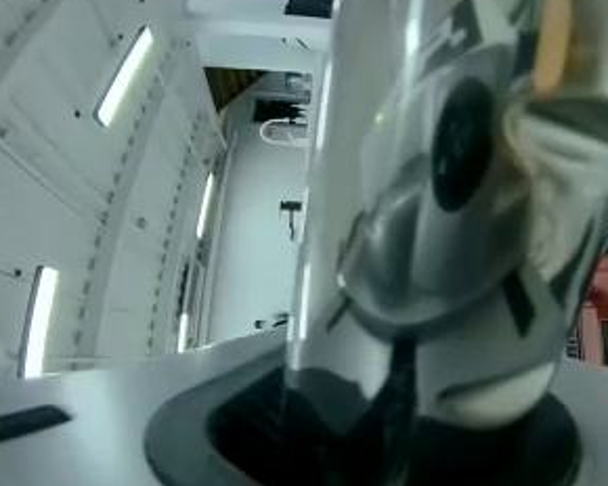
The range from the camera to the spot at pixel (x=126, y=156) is 343 cm.
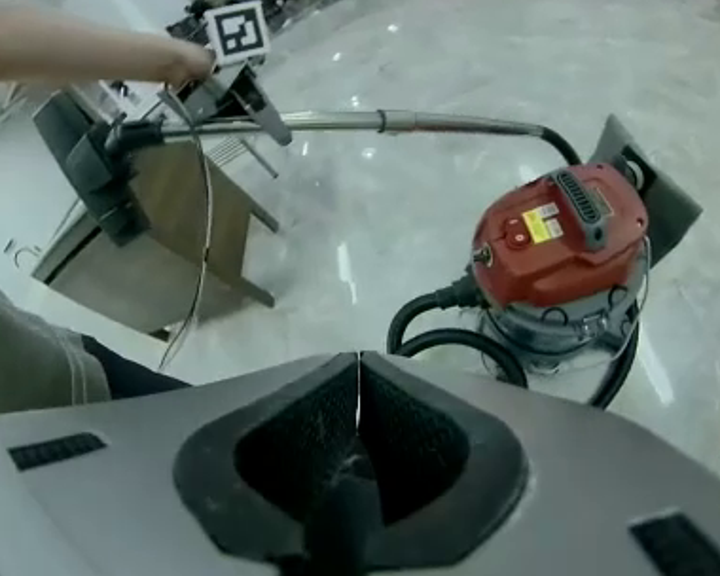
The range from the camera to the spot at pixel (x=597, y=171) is 37 cm.
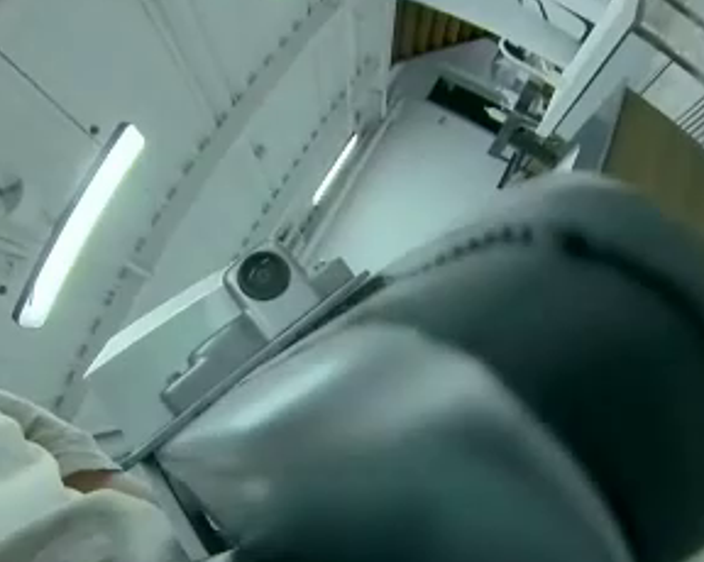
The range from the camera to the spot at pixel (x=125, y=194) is 233 cm.
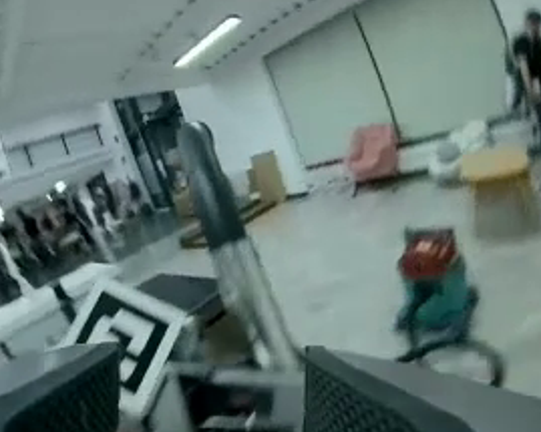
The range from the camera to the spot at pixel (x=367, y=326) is 164 cm.
